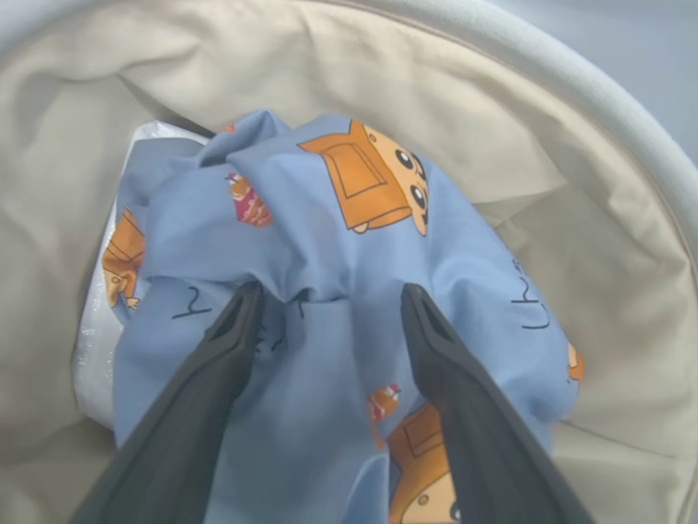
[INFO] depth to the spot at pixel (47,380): 17.3 centimeters
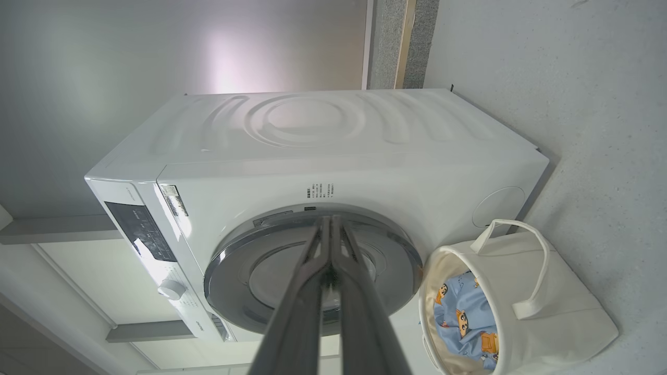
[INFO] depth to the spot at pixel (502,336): 36.6 centimeters
